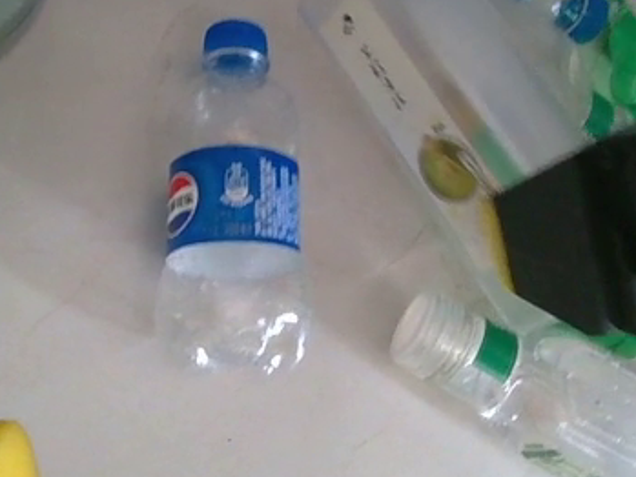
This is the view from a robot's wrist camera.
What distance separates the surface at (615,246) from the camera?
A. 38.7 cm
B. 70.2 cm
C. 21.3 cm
C

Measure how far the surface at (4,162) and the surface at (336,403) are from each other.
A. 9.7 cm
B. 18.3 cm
B

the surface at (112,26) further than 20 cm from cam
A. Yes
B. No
A

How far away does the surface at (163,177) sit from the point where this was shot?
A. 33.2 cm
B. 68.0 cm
A

